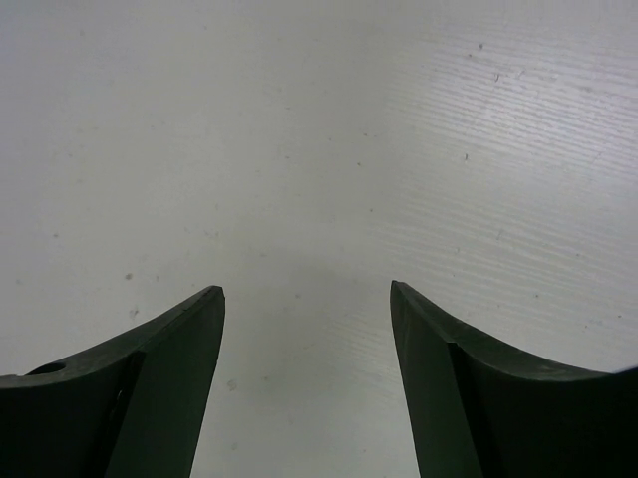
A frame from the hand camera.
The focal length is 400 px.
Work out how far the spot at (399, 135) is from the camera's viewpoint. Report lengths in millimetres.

Approximately 226 mm.

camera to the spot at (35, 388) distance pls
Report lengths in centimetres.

It's 5.3 cm away.

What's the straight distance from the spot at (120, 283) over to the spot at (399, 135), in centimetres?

roughly 22.2 cm

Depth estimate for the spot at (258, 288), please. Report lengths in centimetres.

25.9 cm.

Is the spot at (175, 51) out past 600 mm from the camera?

No

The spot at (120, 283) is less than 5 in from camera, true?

No

